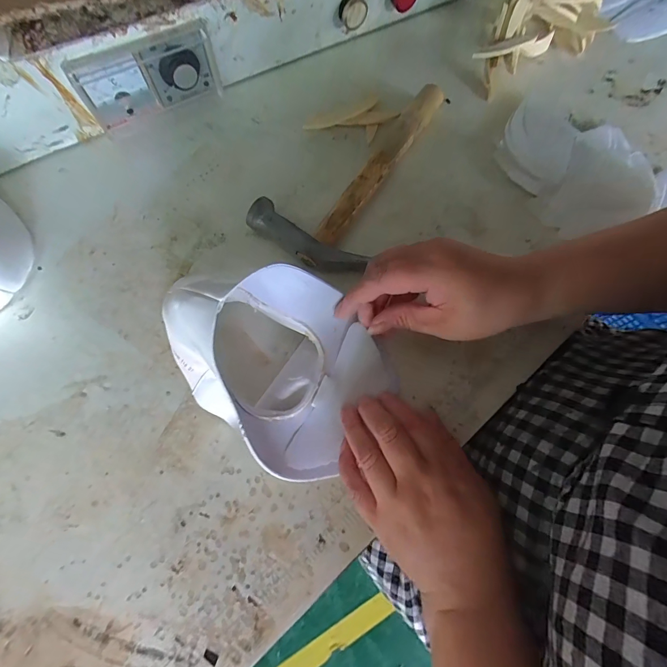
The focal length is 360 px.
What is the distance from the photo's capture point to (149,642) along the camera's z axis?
0.773ft

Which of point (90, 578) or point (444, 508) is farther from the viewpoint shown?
point (90, 578)

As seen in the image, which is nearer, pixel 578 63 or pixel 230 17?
pixel 230 17

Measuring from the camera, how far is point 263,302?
261mm

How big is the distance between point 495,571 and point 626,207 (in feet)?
1.14

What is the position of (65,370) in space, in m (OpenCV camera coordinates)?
(-0.215, 0.030, 0.287)

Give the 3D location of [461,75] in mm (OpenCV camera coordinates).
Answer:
(144, -290, 403)

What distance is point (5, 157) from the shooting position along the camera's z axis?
330 mm

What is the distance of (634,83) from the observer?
0.41 metres

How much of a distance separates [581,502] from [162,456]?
0.896ft

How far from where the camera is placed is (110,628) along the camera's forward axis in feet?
0.78

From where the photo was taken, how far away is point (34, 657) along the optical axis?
231 millimetres

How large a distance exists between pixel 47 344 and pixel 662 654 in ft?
1.32

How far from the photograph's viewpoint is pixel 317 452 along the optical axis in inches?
10.64

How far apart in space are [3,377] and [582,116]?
0.60 meters

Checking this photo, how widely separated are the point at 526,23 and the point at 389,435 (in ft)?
1.57

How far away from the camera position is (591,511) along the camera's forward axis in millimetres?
176

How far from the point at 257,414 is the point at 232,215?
191 millimetres

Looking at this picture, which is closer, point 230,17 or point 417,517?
point 417,517

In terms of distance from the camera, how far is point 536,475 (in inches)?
9.16

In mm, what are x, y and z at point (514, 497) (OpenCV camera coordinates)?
(121, 109, 238)

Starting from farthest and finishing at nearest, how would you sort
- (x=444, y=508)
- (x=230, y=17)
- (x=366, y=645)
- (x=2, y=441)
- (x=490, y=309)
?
(x=366, y=645), (x=230, y=17), (x=2, y=441), (x=490, y=309), (x=444, y=508)

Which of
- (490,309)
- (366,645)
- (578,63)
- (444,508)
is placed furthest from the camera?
(366,645)
